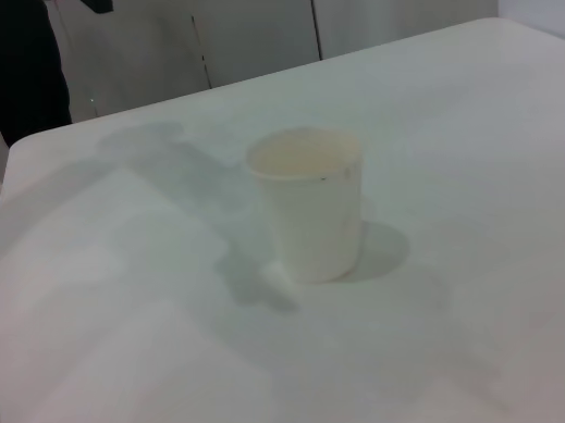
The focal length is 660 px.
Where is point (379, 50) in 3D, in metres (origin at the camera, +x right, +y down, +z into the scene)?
(0.119, -0.198, 0.814)

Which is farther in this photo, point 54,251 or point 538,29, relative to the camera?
point 538,29

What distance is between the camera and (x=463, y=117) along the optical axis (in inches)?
23.96

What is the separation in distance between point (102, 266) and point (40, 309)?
5.2cm

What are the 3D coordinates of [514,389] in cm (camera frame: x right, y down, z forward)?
(11.4, 8.8, 32.4)

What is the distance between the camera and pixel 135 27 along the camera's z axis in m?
1.837

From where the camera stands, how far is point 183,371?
1.221 ft

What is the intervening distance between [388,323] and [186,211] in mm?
218

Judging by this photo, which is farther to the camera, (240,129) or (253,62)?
(253,62)

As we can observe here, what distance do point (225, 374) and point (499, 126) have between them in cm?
35.2

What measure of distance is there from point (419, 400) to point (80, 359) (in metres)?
0.201

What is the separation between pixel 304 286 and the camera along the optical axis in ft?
1.390

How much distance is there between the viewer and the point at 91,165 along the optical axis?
64.2 centimetres

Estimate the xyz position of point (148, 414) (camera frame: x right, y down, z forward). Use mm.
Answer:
(-70, 107, 348)

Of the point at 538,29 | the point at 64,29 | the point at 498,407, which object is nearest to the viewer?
the point at 498,407

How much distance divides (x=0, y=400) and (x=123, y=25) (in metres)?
1.596

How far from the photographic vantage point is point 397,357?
13.97 inches

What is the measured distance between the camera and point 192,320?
411 mm

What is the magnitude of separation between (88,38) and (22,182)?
129.4cm

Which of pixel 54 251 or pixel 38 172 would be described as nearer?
pixel 54 251

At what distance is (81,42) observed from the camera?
1819mm

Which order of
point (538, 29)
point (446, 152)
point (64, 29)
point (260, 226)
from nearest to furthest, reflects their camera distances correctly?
point (260, 226) < point (446, 152) < point (538, 29) < point (64, 29)

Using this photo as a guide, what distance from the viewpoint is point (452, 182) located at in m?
0.510
